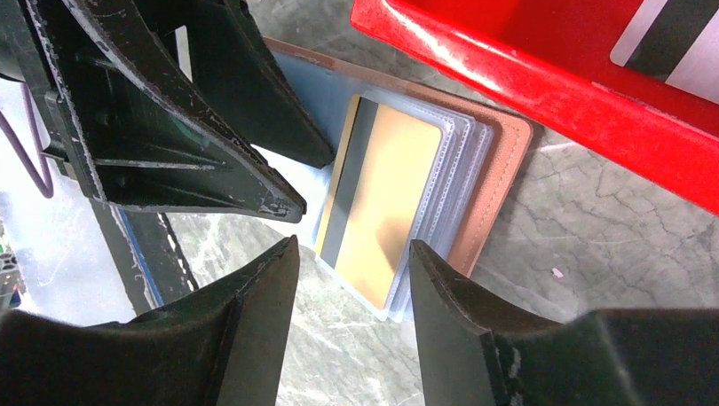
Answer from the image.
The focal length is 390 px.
Tell me how far into the scene the point at (236, 332) sits, measured from the camera.
Answer: about 3 in
Tell me how far into the scene the point at (278, 262) sits, measured from the camera.
Answer: about 5 in
Tell me how far into the scene the point at (619, 264) sits, measured from the camera.
Answer: about 5 in
Tell me how far into the scene the point at (137, 147) sits, measured from the camera.
Answer: about 6 in
Tell me how far into the scene the point at (266, 77) sits, measured from the camera.
Answer: about 7 in
Tell me how far into the scene the point at (665, 198) sits, measured from the camera.
Answer: about 5 in
What distance is there between the point at (137, 147) and the point at (236, 332)?
Answer: about 4 in
